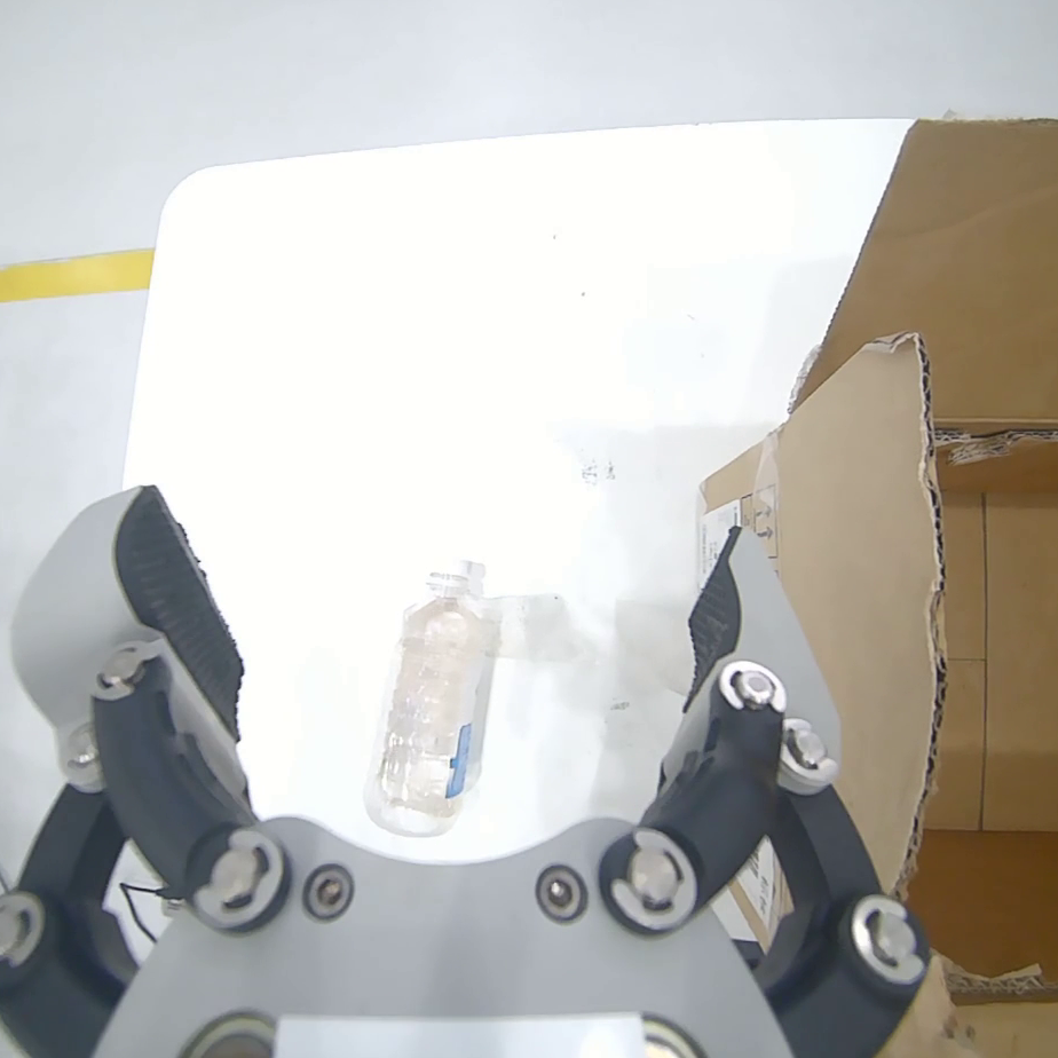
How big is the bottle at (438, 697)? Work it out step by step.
Physical span ≈ 21.0 cm
Opposite edges: (407, 835), (469, 561)
Span in the image = sqrt((469 - 407)^2 + (835 - 561)^2) = 281 px
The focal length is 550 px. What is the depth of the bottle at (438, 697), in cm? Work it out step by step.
Depth = focal length * physical span / span in the image = 550 * 21.0 / 281 = 41.1 cm
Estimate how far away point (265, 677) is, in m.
0.435
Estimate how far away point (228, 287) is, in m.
0.480
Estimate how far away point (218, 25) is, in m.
1.267
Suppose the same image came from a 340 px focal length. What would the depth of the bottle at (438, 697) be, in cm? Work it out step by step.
Depth = focal length * physical span / span in the image = 340 * 21.0 / 281 = 25.4 cm
